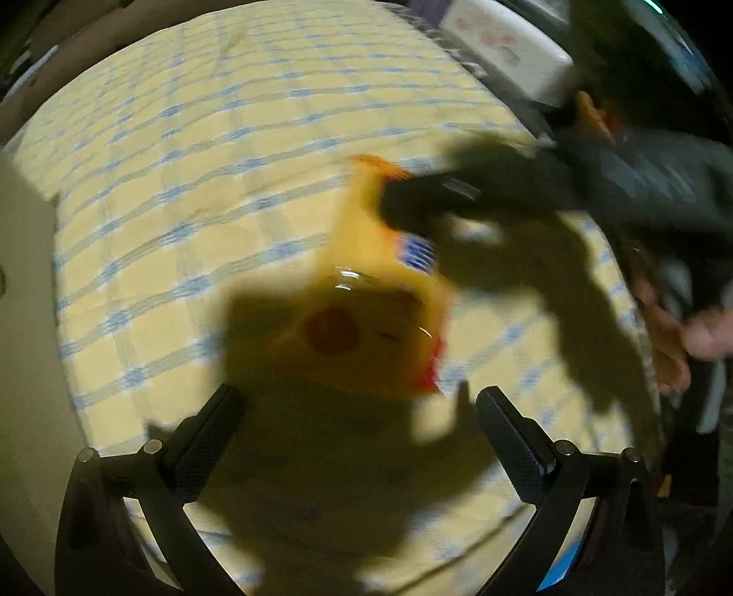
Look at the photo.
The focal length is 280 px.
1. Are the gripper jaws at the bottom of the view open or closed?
The jaws are open, with a wide gap between them.
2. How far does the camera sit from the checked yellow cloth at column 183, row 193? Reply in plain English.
Depth: 10.6 cm.
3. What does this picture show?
A gripper camera looks down at a shiny, blurry packet lying on a yellow and blue checked cloth, with a dark device reaching in from the right and part of a hand nearby.
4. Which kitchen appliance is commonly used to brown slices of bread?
A toaster
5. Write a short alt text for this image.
A gripper's open jaws face a yellow packet on a checked cloth.
